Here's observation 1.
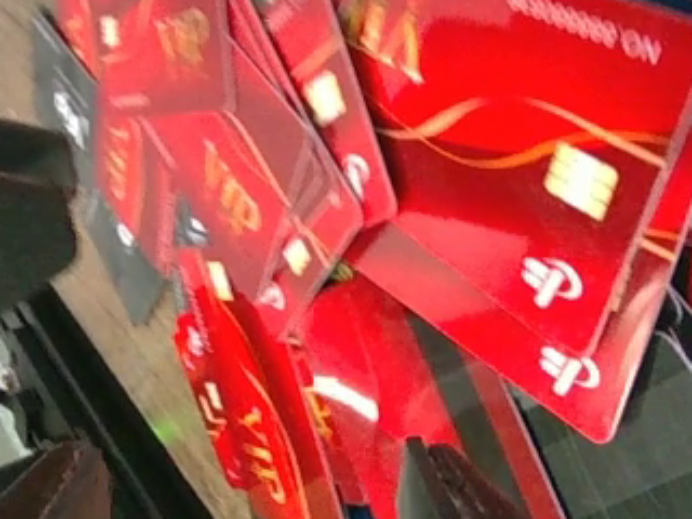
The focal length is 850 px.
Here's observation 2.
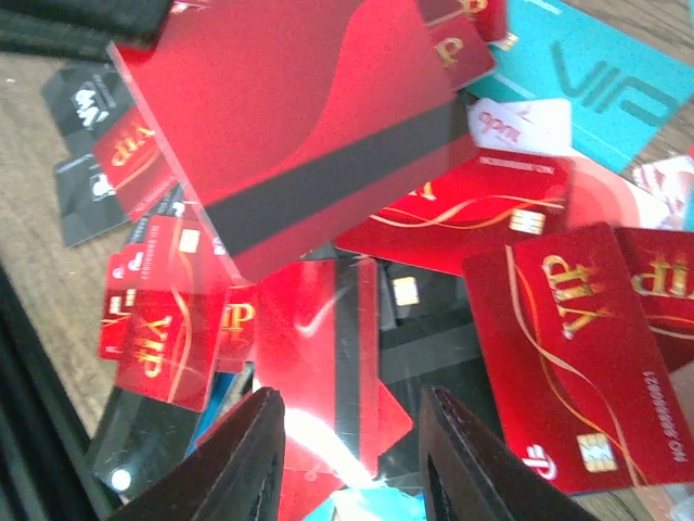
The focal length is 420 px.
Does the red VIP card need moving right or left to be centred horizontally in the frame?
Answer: Left.
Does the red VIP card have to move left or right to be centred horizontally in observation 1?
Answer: Left.
